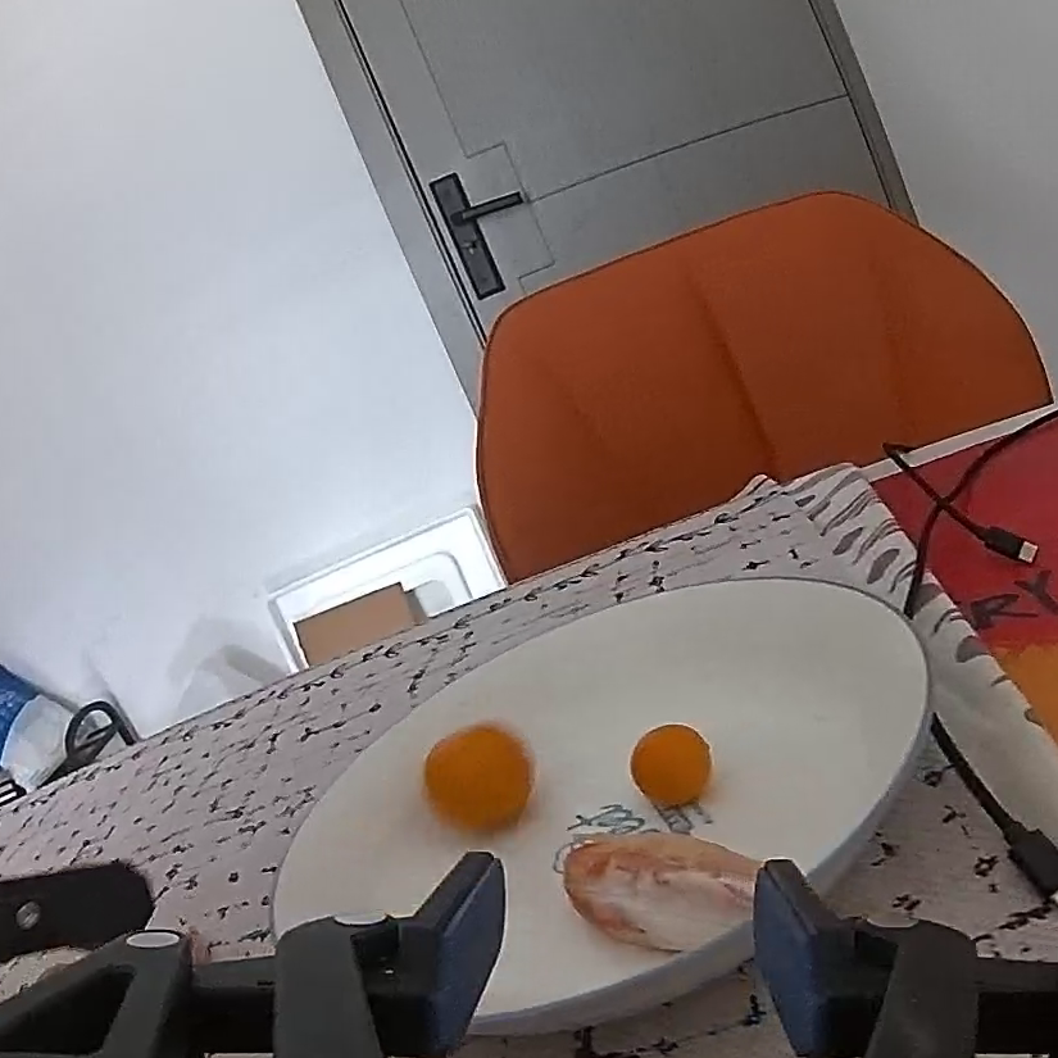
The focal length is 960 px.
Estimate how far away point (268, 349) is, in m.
1.64
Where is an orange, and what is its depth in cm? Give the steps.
Position in the image: (478, 771)
Edges: (423, 777), (531, 777)
Span in pixels = 531 - 423 = 108 px
Actual span ≈ 3.5 cm
Distance = focal length · actual span / span in pixels = 960 · 3.5 / 108 = 31.1 cm
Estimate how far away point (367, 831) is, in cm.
30.9
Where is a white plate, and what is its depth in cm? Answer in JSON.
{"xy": [806, 684], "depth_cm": 30.0}
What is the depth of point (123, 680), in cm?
189.5
